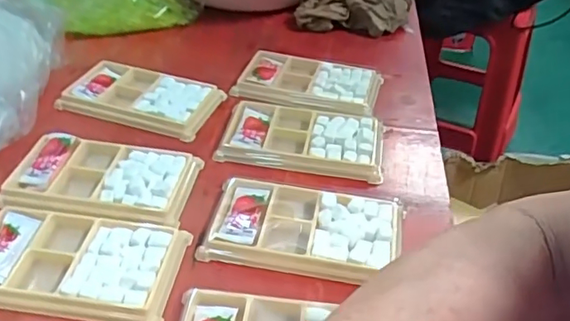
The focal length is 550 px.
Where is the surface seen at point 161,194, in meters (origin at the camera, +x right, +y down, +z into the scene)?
(-0.090, 0.025, 0.397)

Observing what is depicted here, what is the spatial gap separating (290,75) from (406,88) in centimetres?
11.7

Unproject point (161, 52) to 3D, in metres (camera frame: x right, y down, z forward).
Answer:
(-0.139, -0.121, 0.610)

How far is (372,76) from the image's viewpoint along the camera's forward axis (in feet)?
1.78

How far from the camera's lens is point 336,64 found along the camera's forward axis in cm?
54.6

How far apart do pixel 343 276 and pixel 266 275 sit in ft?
0.17

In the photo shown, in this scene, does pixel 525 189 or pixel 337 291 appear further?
pixel 525 189

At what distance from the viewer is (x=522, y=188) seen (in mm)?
1107

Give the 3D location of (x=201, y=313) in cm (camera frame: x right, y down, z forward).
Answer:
(-5.0, 9.2, 32.8)

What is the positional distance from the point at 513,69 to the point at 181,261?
1.18 meters

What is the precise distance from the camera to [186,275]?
1.193ft

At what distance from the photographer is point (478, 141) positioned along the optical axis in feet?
4.62

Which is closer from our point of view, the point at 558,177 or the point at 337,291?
the point at 337,291

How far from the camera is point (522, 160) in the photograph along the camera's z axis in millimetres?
1148

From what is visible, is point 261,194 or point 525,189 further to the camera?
point 525,189

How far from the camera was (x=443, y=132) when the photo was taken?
137.8cm

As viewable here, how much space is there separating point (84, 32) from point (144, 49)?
0.07 meters

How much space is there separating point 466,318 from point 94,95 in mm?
394

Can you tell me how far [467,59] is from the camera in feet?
6.97

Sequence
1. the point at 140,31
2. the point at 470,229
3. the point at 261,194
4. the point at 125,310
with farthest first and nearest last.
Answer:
the point at 140,31 > the point at 261,194 > the point at 125,310 > the point at 470,229

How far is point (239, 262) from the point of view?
367mm

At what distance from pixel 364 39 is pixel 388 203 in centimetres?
28.8

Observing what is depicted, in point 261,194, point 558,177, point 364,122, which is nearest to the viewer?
point 261,194
